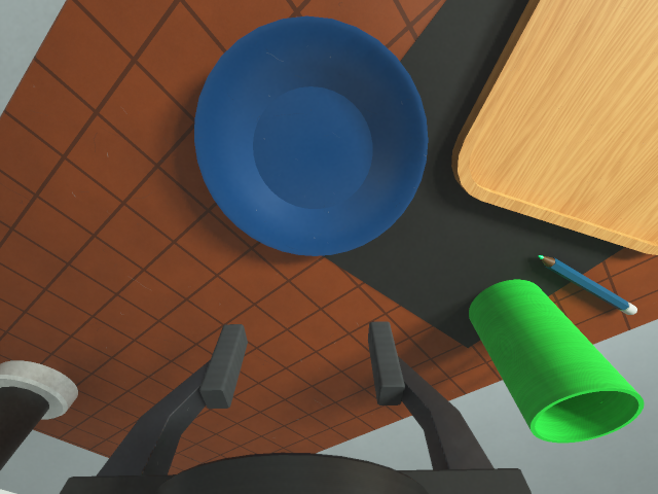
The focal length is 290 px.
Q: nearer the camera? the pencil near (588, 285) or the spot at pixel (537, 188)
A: the spot at pixel (537, 188)
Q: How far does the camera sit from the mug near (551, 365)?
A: Looks like 20.0cm.
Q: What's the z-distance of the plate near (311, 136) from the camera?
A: Close to 19.8cm.
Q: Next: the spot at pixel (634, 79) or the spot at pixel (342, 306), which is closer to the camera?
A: The spot at pixel (634, 79) is closest.
